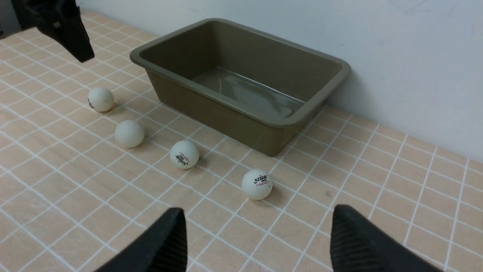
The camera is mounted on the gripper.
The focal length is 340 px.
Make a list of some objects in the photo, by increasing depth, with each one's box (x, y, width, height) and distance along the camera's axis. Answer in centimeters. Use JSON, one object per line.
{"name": "white ball", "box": [242, 169, 31, 31], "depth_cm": 42.4}
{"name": "white ball", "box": [170, 140, 30, 29], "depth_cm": 45.9}
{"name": "white ball", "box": [115, 121, 30, 27], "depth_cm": 49.0}
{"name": "white ball", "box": [88, 87, 26, 25], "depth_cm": 55.4}
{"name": "olive green plastic bin", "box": [130, 19, 221, 137], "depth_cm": 65.3}

